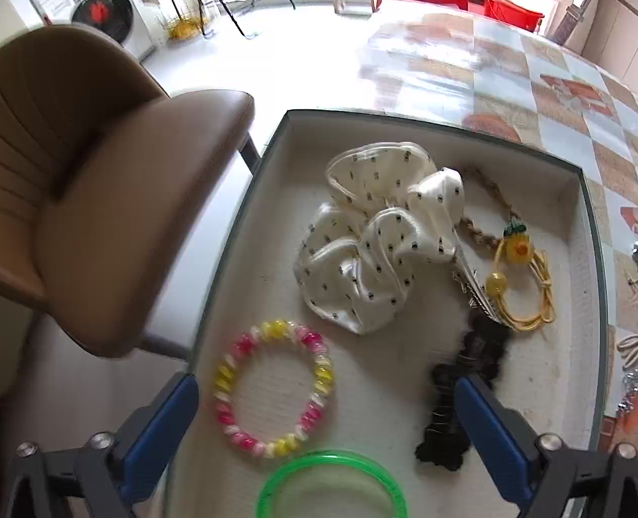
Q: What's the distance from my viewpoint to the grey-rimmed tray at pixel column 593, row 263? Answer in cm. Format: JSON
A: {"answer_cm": 13}
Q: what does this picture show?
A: A gripper's view of a tray on a table, holding a scrunchie, bracelets and other hair accessories.
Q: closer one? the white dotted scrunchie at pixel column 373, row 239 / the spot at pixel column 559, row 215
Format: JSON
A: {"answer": "white dotted scrunchie at pixel column 373, row 239"}
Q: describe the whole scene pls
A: A pale, dark-rimmed tray with hair accessories and bracelets sits on a table with a checkered covering. A brown chair stands to the left on a light floor, and two blue-padded gripper fingers reach in from the bottom corners.
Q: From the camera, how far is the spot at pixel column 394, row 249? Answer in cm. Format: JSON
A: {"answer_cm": 13}
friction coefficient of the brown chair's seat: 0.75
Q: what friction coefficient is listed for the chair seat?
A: The chair seat's friction coefficient is listed as 0.75.
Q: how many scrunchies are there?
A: Just one
